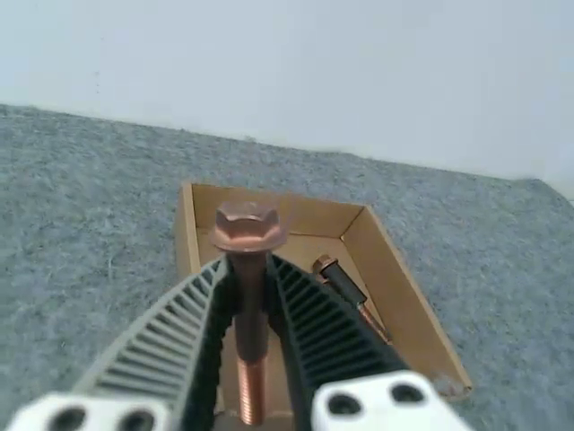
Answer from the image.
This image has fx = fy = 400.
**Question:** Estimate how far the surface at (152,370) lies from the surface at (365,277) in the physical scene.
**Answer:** ~9.9 inches

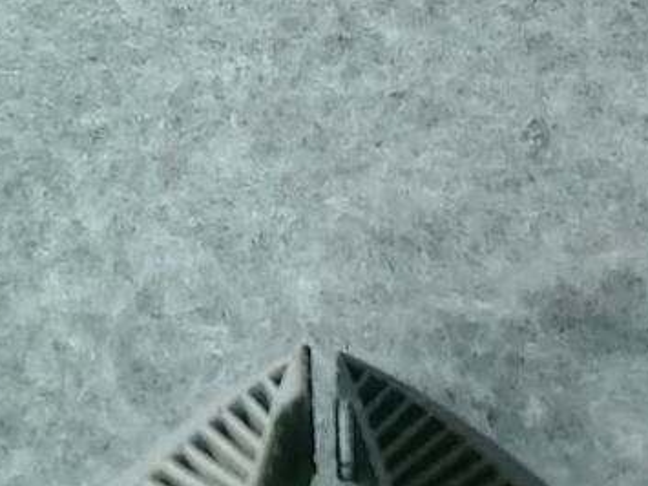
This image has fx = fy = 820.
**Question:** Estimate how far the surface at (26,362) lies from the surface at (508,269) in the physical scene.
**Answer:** ~4.3 inches

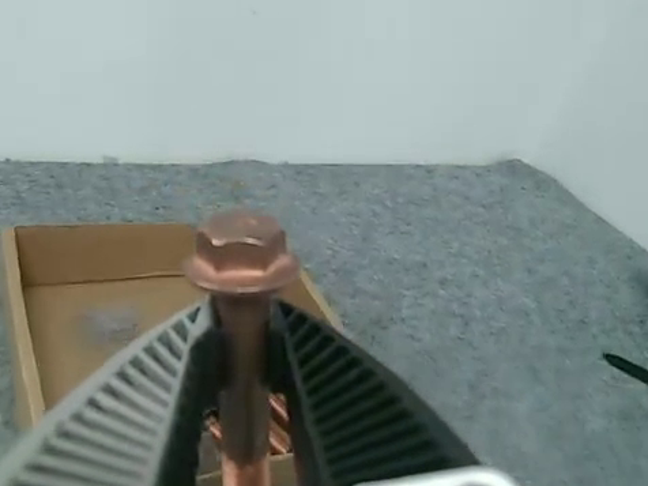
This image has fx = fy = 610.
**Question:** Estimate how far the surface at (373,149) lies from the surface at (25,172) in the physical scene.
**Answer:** ~13.6 inches

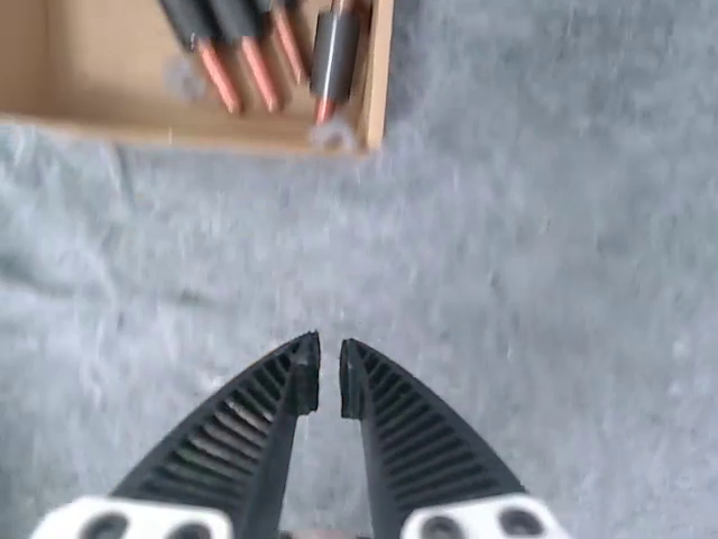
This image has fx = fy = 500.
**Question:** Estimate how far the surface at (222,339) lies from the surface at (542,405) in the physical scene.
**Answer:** ~6.6 inches

